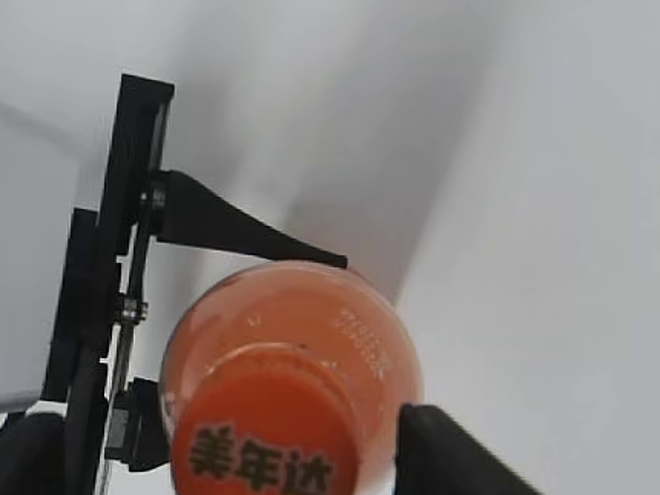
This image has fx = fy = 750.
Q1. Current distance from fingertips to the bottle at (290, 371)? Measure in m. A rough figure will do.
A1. about 0.02 m

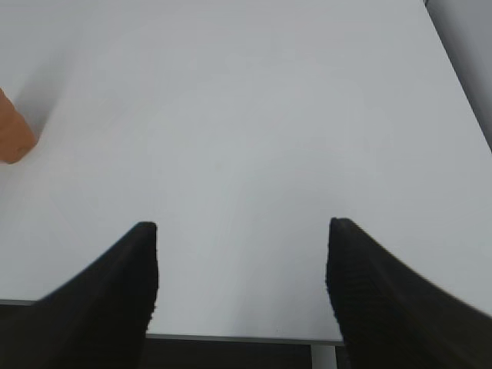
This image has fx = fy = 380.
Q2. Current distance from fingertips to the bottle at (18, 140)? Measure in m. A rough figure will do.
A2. about 0.42 m

